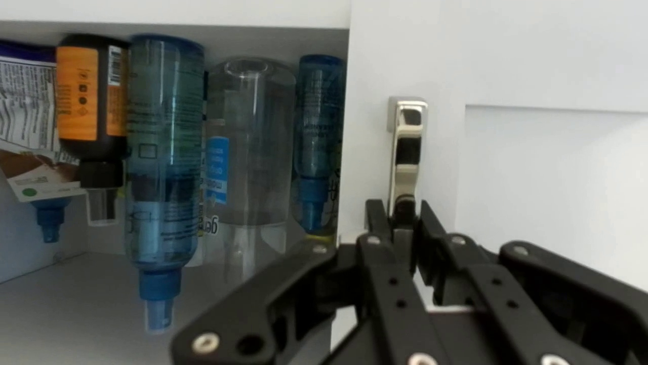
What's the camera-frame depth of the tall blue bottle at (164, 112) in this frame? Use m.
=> About 0.241 m
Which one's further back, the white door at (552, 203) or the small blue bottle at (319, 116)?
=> The small blue bottle
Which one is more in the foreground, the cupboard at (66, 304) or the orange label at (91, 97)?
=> The orange label
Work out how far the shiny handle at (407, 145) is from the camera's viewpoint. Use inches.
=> About 6.1 in
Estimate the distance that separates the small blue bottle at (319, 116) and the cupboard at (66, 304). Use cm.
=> About 32.3 cm
